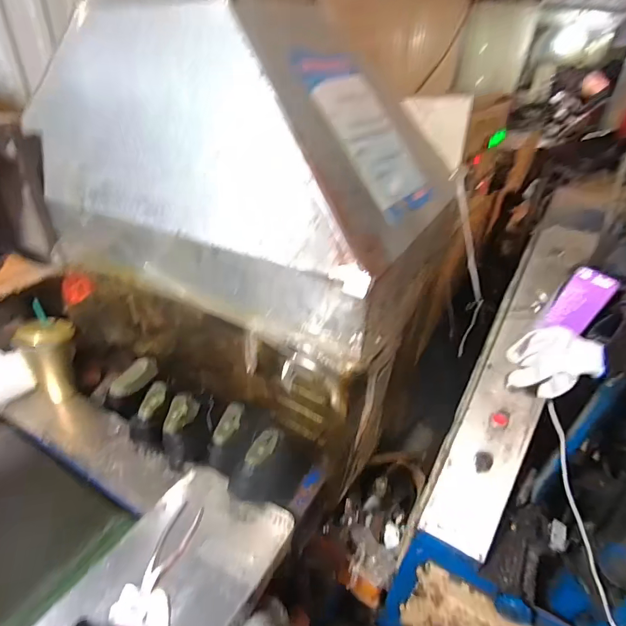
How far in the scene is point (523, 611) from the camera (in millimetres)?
725

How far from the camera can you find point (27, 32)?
899 mm

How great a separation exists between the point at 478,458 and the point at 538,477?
6.94 inches

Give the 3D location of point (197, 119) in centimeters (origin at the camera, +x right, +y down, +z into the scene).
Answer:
(-17.5, -28.6, 59.7)

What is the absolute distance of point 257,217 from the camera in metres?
0.586

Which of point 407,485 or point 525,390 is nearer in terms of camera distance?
point 525,390

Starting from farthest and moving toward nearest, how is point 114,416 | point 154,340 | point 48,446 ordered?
point 154,340 > point 114,416 > point 48,446

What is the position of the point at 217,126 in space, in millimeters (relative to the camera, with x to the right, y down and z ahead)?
(-143, -269, 586)

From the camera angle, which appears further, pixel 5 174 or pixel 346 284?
pixel 5 174

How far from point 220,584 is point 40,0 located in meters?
1.278

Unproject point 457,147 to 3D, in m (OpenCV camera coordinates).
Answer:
(0.290, -0.338, 0.881)

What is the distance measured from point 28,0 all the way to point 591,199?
4.541 ft

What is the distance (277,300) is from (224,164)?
0.217m

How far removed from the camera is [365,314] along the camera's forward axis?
567 millimetres

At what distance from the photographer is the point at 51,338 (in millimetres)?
840

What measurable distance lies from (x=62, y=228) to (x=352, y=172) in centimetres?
62.1

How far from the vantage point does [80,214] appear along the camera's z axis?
749 millimetres

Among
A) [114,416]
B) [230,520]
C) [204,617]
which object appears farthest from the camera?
[114,416]

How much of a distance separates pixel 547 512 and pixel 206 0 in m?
1.149

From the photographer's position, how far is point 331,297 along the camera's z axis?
1.883 feet

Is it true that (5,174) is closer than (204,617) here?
No

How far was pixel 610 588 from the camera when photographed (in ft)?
2.481

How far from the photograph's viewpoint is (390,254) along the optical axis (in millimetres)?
590
